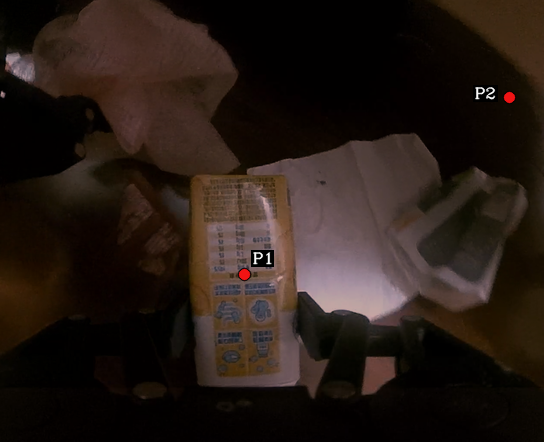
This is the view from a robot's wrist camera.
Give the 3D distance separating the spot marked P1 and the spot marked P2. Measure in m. 0.349 metres
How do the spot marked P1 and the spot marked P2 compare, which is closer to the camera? the spot marked P1
